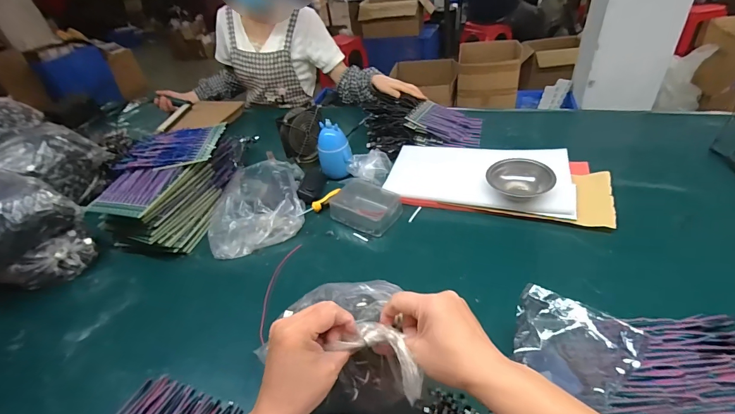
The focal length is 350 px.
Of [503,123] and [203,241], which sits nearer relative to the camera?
[203,241]

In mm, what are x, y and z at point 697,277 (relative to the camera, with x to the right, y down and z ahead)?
(550, 118, 589)

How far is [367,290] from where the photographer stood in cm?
41.7

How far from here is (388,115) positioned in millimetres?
1010

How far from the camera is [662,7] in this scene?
1.761m

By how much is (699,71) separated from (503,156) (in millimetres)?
2032

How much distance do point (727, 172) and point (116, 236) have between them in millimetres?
1333

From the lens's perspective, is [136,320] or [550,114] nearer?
[136,320]

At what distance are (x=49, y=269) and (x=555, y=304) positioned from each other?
0.931m

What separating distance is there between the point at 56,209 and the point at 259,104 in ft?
2.621

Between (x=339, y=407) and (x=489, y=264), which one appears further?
(x=489, y=264)

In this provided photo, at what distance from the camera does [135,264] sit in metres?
0.800

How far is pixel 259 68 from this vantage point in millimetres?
1295

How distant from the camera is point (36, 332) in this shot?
67.7 cm

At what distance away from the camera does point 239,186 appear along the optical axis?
2.846 ft

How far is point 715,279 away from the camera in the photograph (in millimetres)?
577

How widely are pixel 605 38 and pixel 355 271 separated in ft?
7.029

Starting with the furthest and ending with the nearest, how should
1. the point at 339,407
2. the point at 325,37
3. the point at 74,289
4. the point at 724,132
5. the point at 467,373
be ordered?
the point at 325,37
the point at 724,132
the point at 74,289
the point at 339,407
the point at 467,373

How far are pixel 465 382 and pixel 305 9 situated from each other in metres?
1.226

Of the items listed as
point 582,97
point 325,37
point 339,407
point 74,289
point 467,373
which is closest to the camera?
point 467,373

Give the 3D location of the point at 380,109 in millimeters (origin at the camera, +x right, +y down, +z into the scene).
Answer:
(38, -290, 1048)

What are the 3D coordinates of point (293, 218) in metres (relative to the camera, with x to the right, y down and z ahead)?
(-0.162, 0.024, 0.778)

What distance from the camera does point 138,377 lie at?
0.568 metres
